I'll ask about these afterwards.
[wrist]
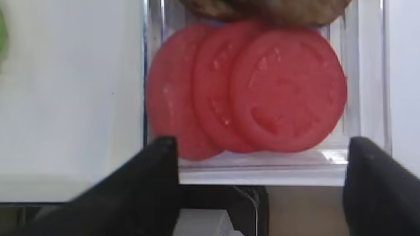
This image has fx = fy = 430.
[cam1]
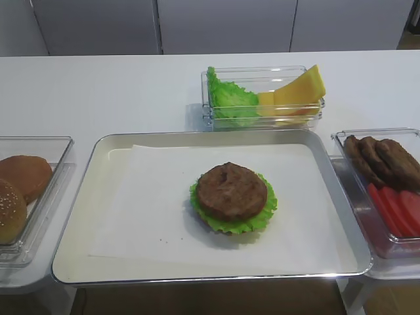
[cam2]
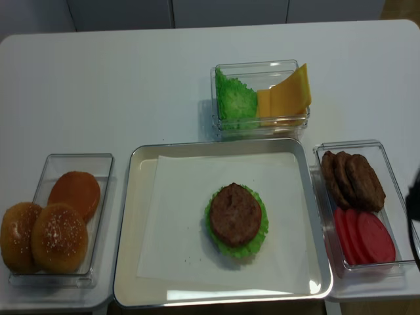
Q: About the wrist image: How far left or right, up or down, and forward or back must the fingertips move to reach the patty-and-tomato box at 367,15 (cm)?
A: Right: 7 cm / up: 0 cm / forward: 19 cm
